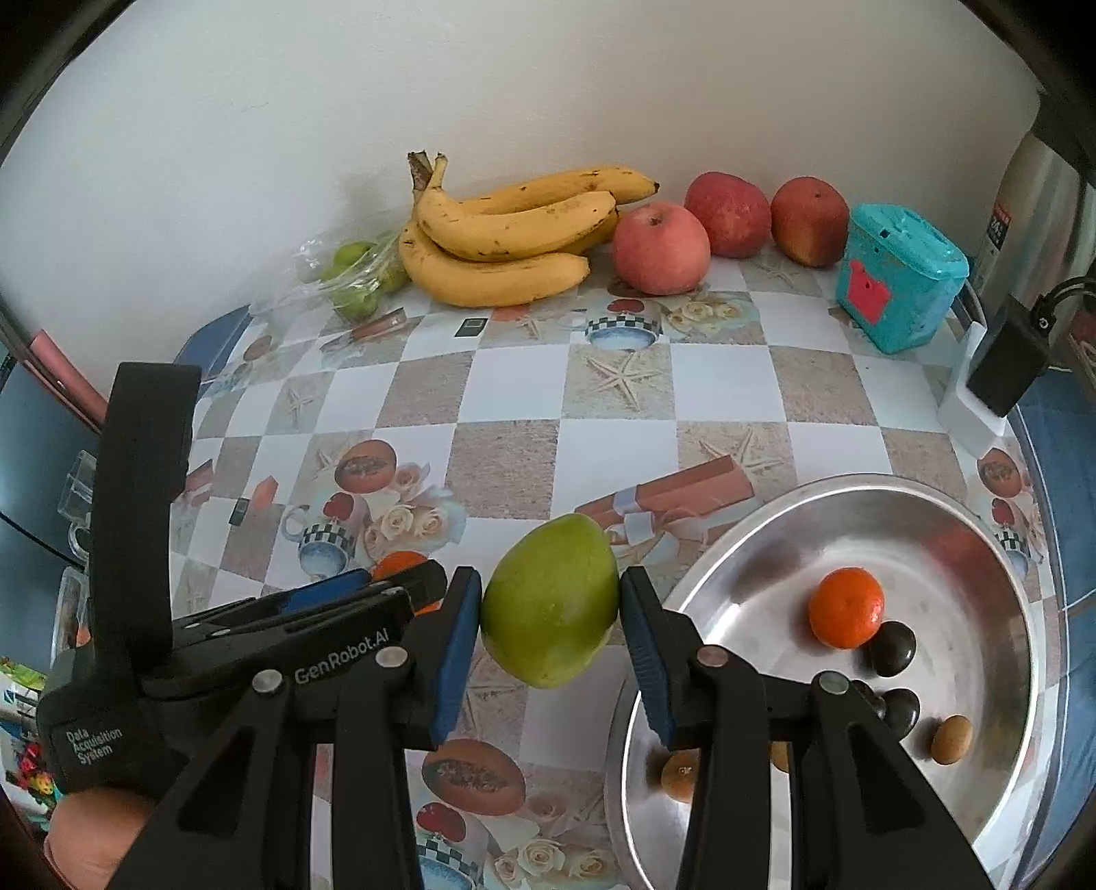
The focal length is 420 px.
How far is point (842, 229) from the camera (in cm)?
22.9
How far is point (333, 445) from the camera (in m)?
0.282
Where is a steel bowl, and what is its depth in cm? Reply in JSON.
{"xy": [754, 535], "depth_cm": 15.9}
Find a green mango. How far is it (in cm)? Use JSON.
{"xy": [550, 600], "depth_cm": 10.7}
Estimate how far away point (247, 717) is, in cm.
5.3
